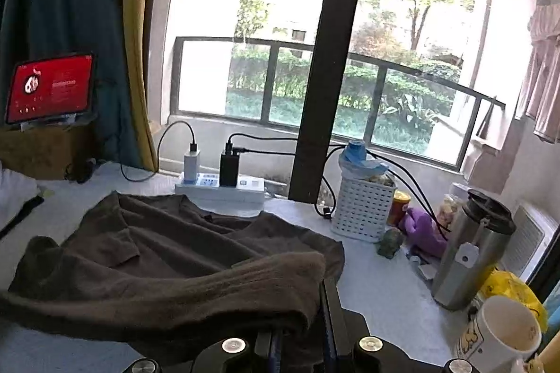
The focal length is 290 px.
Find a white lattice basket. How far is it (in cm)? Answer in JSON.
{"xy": [364, 203], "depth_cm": 49.6}
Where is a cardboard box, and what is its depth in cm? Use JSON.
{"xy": [59, 142], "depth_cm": 47.5}
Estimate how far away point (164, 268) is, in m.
0.378
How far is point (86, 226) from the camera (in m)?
0.398
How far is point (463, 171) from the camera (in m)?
1.946
